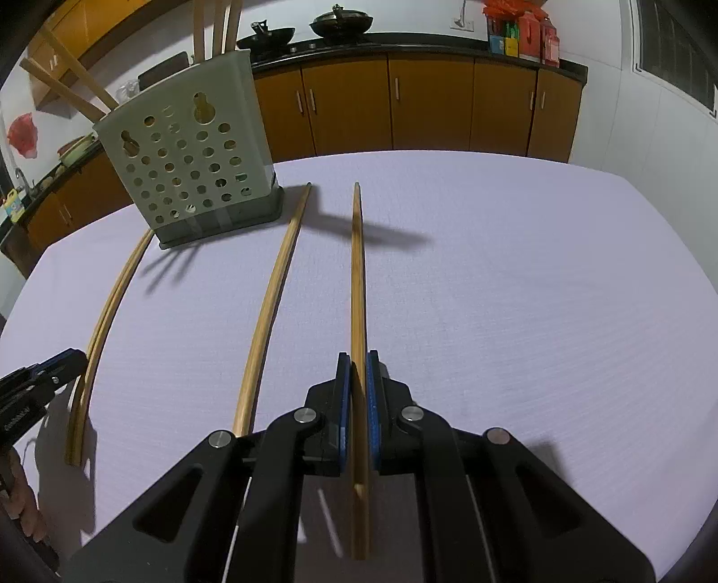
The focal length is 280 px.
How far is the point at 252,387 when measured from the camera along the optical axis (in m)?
0.13

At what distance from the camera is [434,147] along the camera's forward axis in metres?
1.28

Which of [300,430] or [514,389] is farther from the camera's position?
[514,389]

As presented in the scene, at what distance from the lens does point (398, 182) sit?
0.829 feet

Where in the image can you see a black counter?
(404,43)

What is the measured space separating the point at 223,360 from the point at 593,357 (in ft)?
0.73

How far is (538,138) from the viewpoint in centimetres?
120.2

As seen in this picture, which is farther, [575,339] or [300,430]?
[575,339]

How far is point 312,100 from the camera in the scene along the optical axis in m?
1.05

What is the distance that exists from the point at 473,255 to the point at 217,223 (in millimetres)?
214

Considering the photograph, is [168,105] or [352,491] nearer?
[352,491]

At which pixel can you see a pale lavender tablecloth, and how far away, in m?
(493,278), 0.167 m

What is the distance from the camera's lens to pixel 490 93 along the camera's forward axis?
102.6 centimetres

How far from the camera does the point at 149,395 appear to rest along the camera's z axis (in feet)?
0.42

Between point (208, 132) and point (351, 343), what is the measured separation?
0.586 ft

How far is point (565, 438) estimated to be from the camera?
0.10 metres

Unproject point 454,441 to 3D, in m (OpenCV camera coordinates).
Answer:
(0.026, 0.041, 0.064)

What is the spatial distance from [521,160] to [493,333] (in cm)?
28.8

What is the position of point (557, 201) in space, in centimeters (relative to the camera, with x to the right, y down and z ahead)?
(21.1, -9.5, 22.7)
